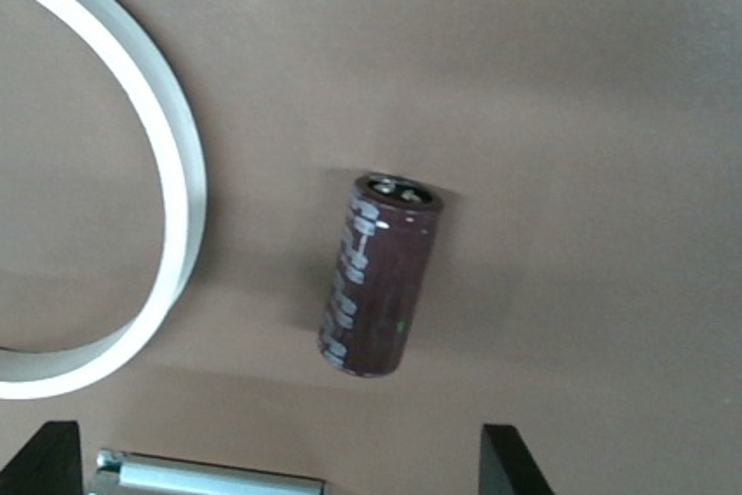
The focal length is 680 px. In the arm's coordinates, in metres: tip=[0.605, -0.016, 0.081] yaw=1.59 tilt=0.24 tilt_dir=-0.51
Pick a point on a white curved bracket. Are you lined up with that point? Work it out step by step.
White curved bracket: pixel (171, 154)
Where the gripper would land: (316, 330)
Offset right in the image ~ -0.043 m
Offset up in the image ~ 0.063 m
Image right, in the arm's axes = (cos(yaw), sin(yaw)) = (cos(1.59), sin(1.59)) = (-0.019, 1.000)
Image up, in the arm's axes = (-sin(yaw), cos(yaw)) = (-1.000, -0.019)
Move = offset right * image right + offset up * image up = -0.043 * (-0.019, 1.000) + 0.063 * (-1.000, -0.019) = (-0.062, -0.044) m
Target = tip + move = (0.605, -0.016) + (-0.062, -0.044) = (0.543, -0.060) m
Distance to move = sqrt((-0.062)**2 + (-0.044)**2) = 0.076 m
Lined up (within 0.02 m)? 0.076 >= 0.02, so no
